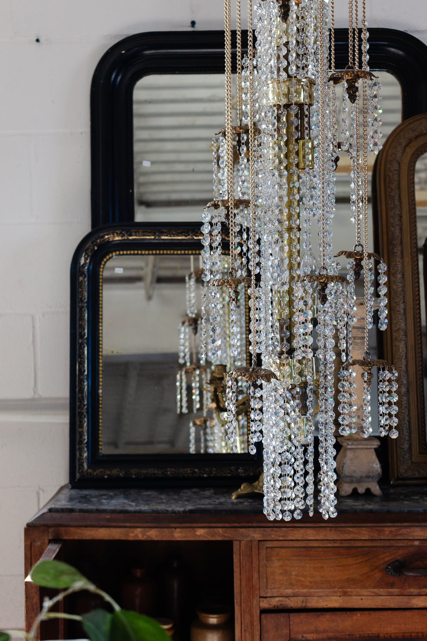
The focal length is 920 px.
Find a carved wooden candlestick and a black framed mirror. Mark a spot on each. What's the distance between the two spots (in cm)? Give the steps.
Carved wooden candlestick: pixel (354, 444), depth ≈ 202.6 cm
Black framed mirror: pixel (143, 363), depth ≈ 215.8 cm
Gap in the image plane ≈ 50.4 cm
Depth gap = 215.8 - 202.6 = 13.2 cm
Straight-line distance = √(gap in the image plane² + depth gap²) = √(50.4² + 13.2²) = 52.1 cm
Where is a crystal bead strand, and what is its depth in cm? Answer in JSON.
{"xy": [351, 304], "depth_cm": 183.4}
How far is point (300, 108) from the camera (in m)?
1.880
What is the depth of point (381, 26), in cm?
230.0
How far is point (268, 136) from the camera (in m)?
1.873
